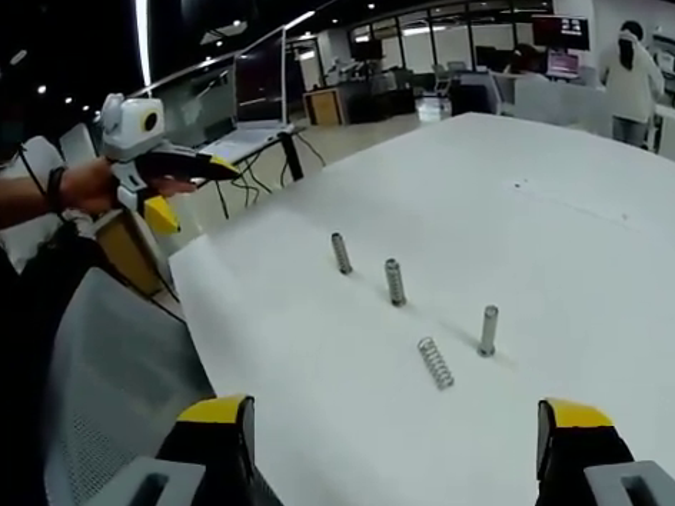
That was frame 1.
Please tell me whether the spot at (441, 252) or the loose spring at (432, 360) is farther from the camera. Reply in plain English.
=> The spot at (441, 252) is the farther one.
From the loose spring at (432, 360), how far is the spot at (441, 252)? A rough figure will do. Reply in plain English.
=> approx 172 mm
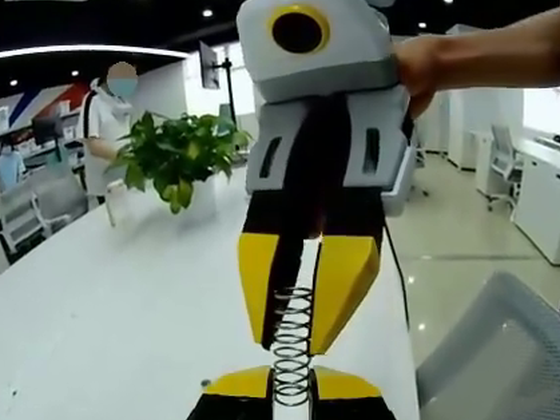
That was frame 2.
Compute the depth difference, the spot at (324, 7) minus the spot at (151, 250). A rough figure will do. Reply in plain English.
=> That's about -566 mm.
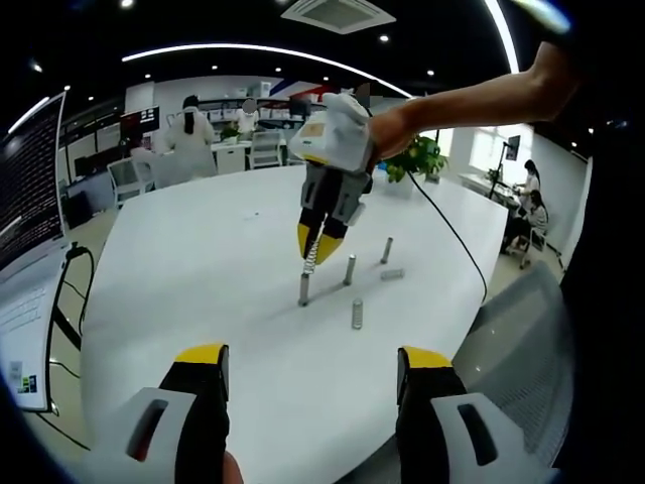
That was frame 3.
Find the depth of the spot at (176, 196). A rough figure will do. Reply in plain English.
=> Around 729 mm.
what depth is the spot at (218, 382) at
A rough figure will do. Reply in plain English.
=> Roughly 73 mm from the viewpoint.
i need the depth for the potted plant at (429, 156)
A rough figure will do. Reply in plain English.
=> Roughly 743 mm.
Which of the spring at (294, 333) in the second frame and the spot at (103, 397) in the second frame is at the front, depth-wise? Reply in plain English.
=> The spring at (294, 333) in the second frame, I think.
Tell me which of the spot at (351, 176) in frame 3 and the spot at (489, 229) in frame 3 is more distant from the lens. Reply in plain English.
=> It's the spot at (489, 229) in frame 3.
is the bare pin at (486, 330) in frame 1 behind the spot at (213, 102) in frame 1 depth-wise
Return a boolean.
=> False
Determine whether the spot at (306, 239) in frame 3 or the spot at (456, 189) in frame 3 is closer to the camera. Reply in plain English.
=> The closer one is the spot at (306, 239) in frame 3.
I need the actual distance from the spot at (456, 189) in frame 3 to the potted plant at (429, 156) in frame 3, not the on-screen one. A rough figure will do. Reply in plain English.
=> I'd say 883 mm.
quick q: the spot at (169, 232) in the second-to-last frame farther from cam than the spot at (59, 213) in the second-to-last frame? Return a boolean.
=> False
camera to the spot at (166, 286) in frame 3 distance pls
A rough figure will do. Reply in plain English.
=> Depth: 320 mm.
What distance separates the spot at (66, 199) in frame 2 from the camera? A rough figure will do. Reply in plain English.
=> About 1712 mm.
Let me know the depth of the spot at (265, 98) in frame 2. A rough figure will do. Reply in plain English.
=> About 151 mm from the camera.
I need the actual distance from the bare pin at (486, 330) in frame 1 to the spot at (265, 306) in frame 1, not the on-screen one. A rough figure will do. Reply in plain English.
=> roughly 276 mm
